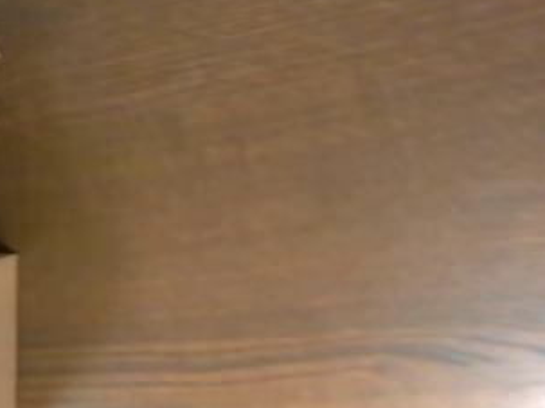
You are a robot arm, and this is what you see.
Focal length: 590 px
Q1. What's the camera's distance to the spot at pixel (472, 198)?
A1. 13.0 in or so.

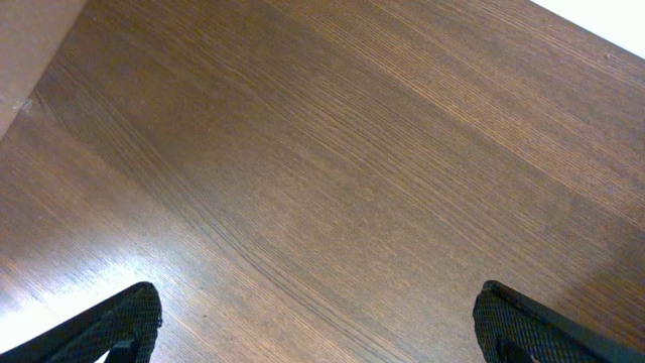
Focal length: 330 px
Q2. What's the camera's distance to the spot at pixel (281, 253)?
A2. 14.7 in or so.

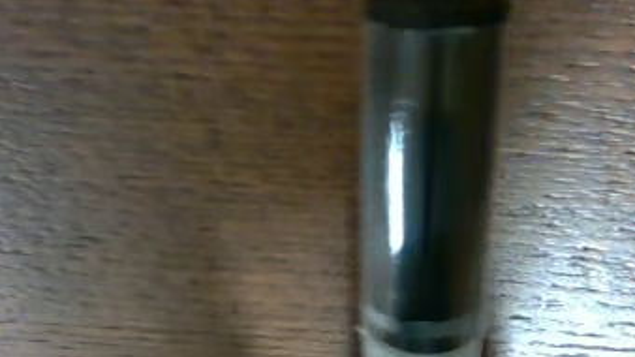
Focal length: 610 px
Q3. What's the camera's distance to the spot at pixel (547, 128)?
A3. 2.9 in or so.

